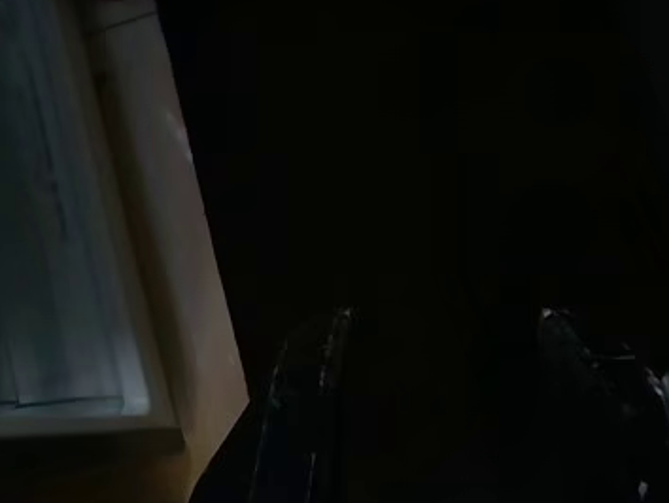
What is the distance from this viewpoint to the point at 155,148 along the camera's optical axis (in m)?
0.73

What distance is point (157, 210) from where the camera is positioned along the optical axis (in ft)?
2.35

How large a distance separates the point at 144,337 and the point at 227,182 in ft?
0.53

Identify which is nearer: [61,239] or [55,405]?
[55,405]

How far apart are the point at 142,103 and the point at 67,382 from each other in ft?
1.00

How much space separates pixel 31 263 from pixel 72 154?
0.14m

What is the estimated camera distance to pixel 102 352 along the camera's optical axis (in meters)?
0.60

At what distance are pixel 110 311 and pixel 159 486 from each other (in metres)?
0.15

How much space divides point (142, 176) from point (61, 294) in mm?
177

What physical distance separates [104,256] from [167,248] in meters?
0.07

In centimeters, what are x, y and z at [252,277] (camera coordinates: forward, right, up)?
(68.3, -7.2, -2.3)

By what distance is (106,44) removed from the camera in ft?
2.50

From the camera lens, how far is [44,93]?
0.66 meters

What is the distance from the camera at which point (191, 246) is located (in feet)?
2.30

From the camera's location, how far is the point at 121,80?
2.469ft

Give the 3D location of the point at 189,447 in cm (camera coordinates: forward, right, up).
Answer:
(65.5, -12.1, -16.5)

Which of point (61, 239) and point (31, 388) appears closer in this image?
point (31, 388)

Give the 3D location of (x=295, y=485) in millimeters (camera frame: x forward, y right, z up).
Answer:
(72, -4, -22)

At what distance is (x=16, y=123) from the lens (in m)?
0.59

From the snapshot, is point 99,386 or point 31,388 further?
point 99,386

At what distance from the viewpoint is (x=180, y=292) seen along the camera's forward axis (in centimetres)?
69.1
